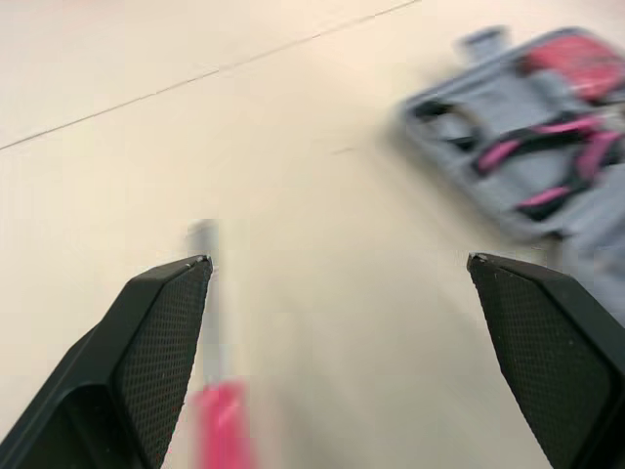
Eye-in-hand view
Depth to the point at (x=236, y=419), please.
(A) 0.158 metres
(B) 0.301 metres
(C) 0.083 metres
A
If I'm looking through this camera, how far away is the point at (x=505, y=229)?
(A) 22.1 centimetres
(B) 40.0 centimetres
A
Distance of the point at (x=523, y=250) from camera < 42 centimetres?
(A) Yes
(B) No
A
